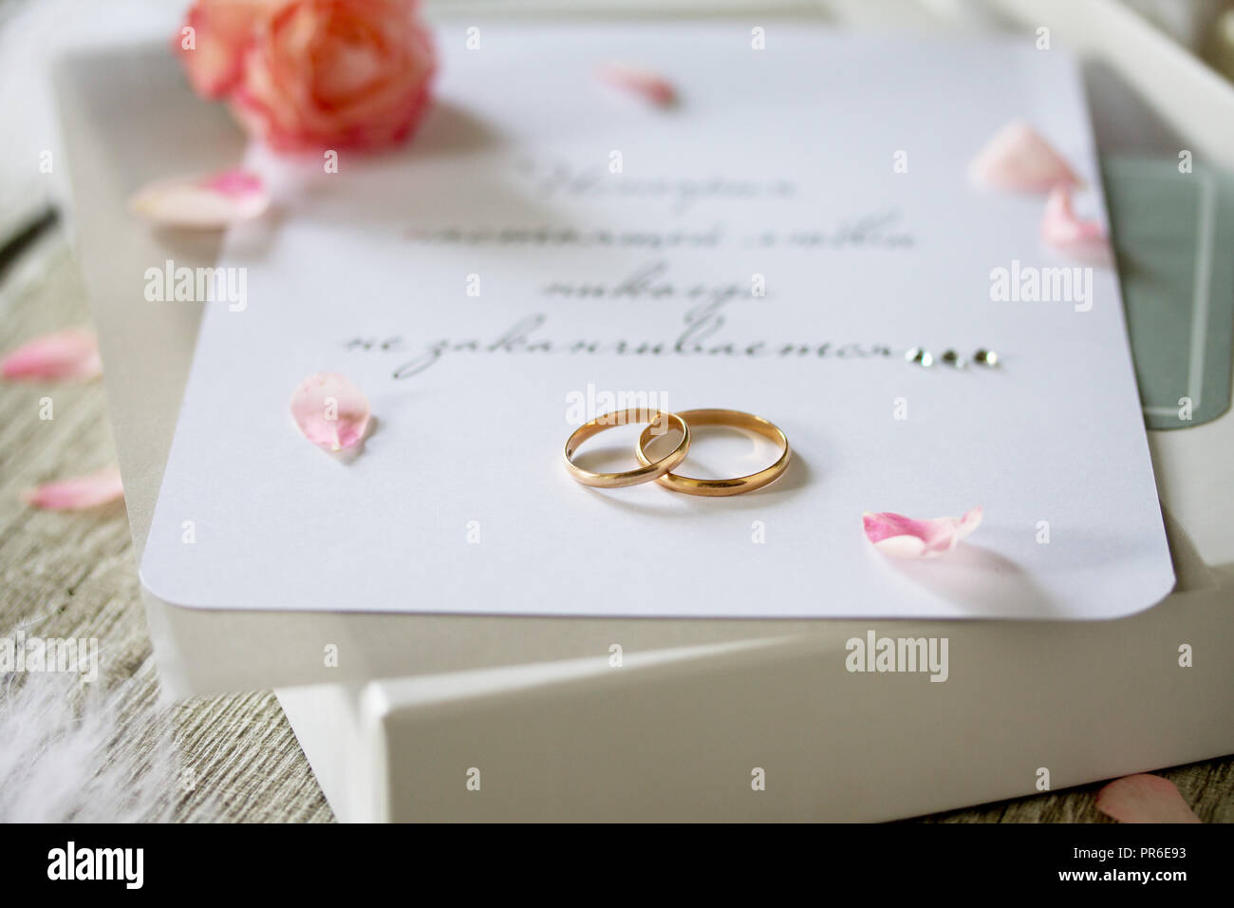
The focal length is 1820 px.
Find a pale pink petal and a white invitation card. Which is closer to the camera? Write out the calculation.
Pale pink petal: pixel (202, 200), depth ≈ 31.4 cm
White invitation card: pixel (675, 319), depth ≈ 28.5 cm
Depths: 28.5 < 31.4
Answer: white invitation card
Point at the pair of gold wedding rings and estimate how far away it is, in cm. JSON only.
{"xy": [677, 452], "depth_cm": 25.2}
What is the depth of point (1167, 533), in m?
0.245
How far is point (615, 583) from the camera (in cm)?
23.9
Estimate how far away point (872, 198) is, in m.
0.313
